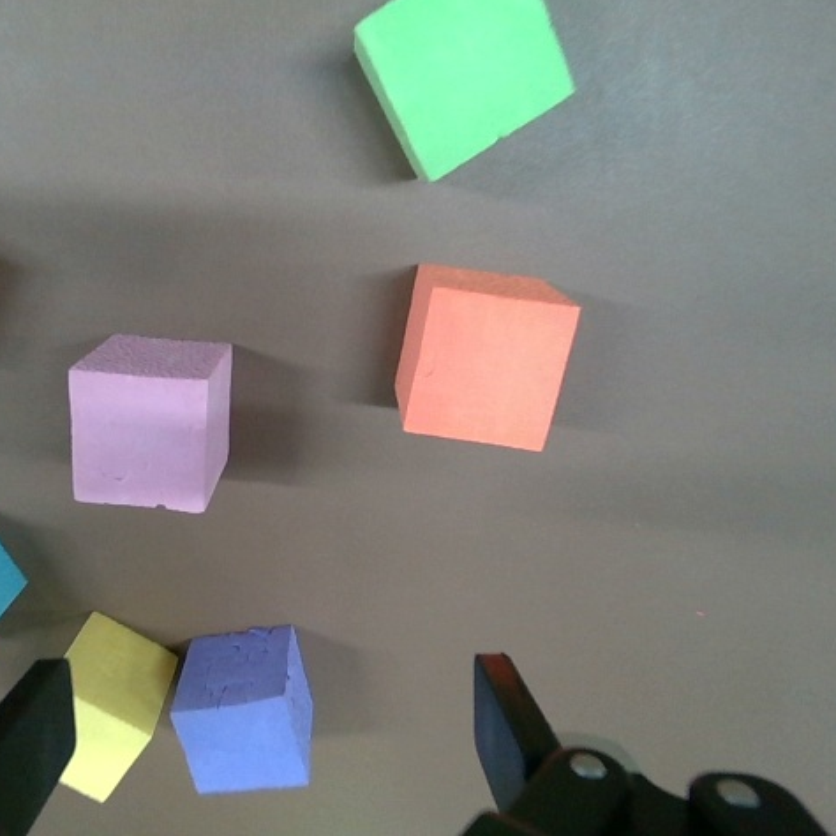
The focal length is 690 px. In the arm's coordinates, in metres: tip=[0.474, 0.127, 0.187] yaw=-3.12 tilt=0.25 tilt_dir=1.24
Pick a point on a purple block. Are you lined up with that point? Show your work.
Purple block: at (244, 706)
Spot straight below the gripper: (327, 403)
Error right in the picture ≈ -0.039 m
Error up in the picture ≈ -0.144 m
Picture right, in the arm's axes = (cos(yaw), sin(yaw)) = (cos(-3.12), sin(-3.12)) = (-1.000, -0.022)
Picture up, in the arm's axes = (-sin(yaw), cos(yaw)) = (0.022, -1.000)
Move = error right × picture right + error up × picture up = -0.039 × (-1.000, -0.022) + (-0.144) × (0.022, -1.000) = (0.036, 0.145) m
Target = tip + move = (0.474, 0.127) + (0.036, 0.145) = (0.510, 0.272) m
Distance to move = √(0.036² + 0.145²) = 0.149 m
Lined up (within 0.02 m)? 0.149 ≥ 0.02, so no
